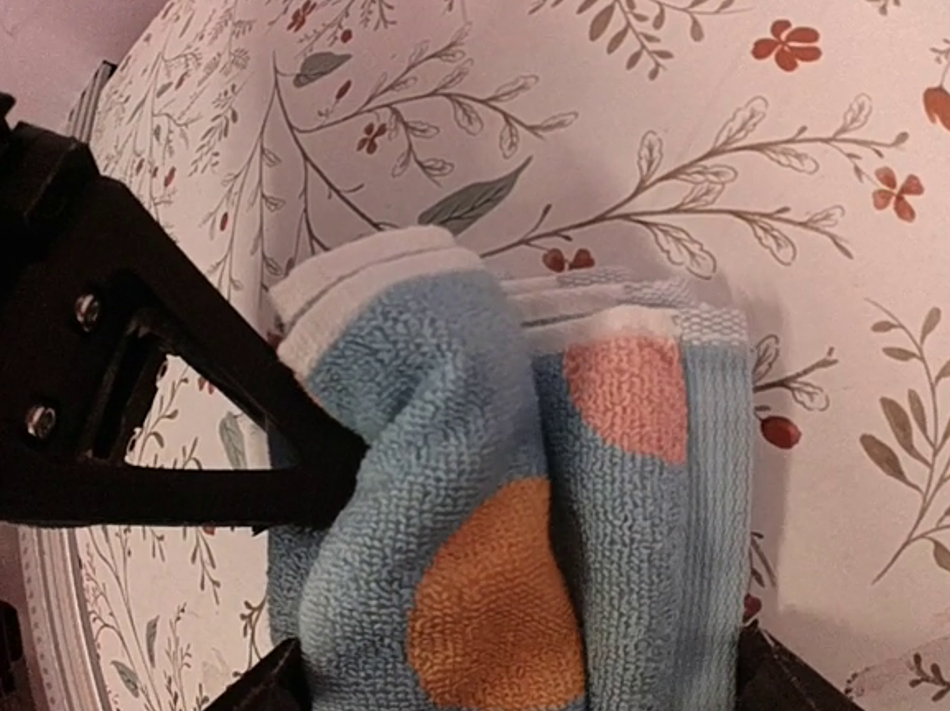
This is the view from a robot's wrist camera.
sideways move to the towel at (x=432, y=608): Left by 14 millimetres.
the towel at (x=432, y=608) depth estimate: 76 millimetres.
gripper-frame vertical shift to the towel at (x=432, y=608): Up by 25 millimetres.
